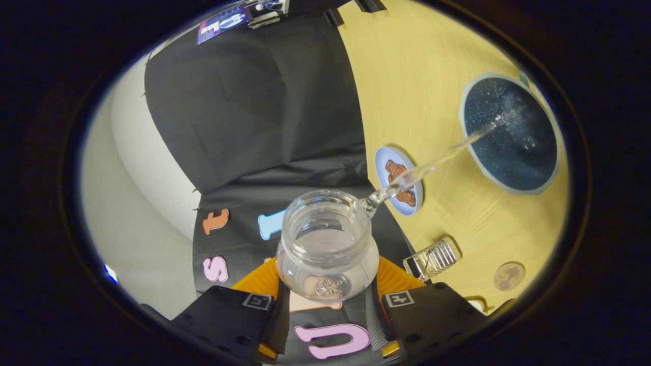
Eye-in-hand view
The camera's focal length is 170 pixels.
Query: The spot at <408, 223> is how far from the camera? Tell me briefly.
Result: Approximately 45.1 centimetres.
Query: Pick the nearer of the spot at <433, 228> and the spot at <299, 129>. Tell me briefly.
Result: The spot at <433, 228>, by the look of it.
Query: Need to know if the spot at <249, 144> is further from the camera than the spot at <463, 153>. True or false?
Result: true
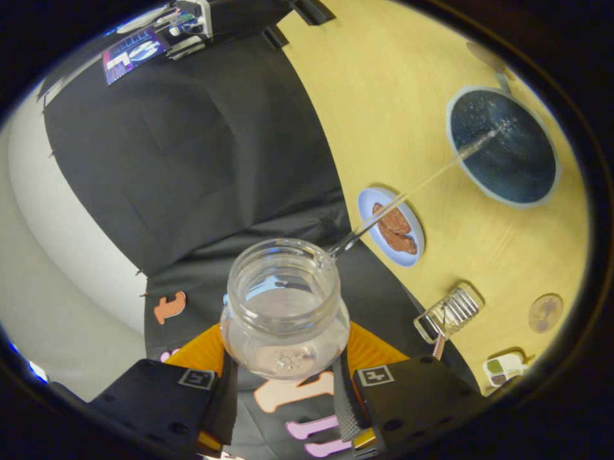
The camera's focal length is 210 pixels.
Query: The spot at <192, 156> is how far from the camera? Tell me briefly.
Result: Approximately 83.8 centimetres.
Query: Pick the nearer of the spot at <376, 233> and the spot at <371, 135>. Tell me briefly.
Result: The spot at <371, 135>, by the look of it.
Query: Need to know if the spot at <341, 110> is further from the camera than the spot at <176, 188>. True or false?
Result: false
